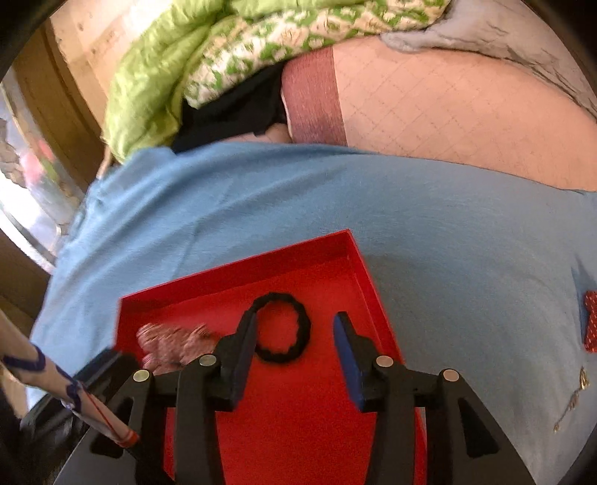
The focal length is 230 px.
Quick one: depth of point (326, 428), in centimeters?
12.6 cm
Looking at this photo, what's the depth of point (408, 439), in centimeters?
4.1 cm
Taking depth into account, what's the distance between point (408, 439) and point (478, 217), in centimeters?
24.9 cm
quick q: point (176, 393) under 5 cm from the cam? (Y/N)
N
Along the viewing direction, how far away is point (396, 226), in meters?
0.210 m
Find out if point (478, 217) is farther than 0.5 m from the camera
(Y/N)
N
